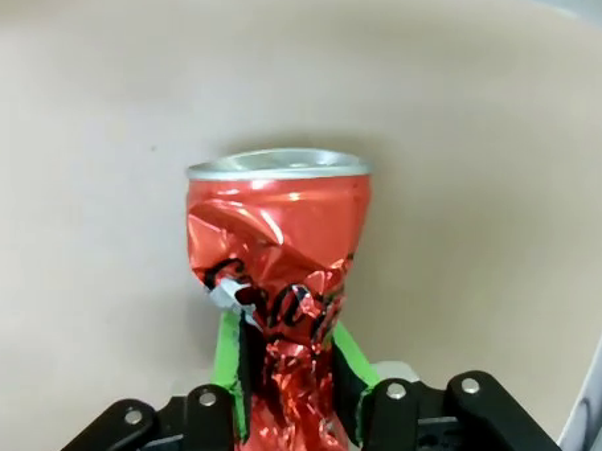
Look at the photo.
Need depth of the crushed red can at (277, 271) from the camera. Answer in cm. 12
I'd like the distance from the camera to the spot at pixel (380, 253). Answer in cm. 17
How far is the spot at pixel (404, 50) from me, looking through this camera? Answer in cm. 15
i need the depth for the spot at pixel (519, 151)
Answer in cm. 16
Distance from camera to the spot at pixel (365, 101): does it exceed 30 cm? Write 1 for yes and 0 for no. 0
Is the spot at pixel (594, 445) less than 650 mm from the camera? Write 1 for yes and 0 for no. 0
